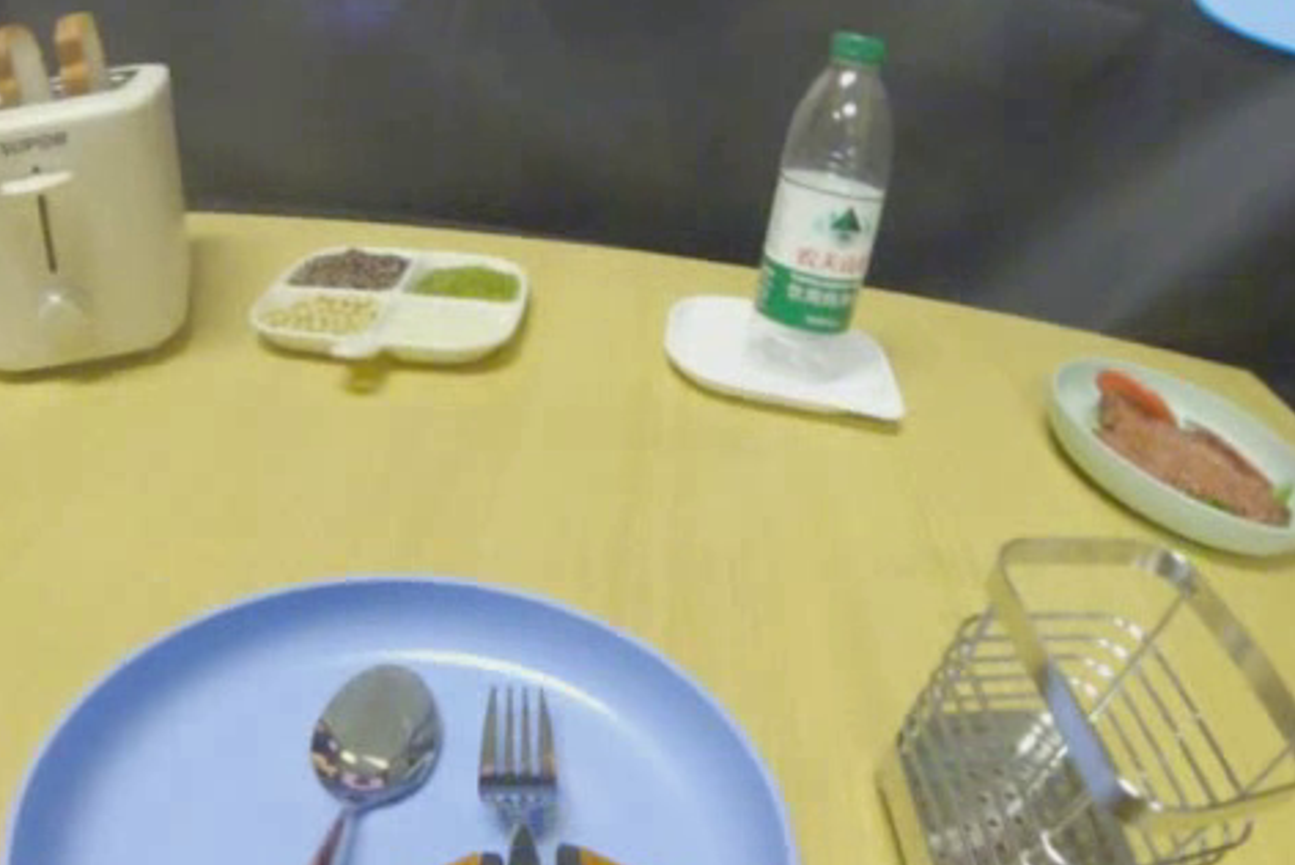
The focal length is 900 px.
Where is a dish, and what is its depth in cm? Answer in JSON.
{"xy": [369, 311], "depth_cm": 51.5}
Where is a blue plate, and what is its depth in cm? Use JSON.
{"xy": [174, 811], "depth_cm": 23.5}
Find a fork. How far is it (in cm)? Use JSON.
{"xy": [514, 778], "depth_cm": 24.1}
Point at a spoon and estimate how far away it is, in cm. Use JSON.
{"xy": [379, 737], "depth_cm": 25.8}
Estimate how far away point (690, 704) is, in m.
0.26
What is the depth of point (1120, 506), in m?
0.43
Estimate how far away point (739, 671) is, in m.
0.32
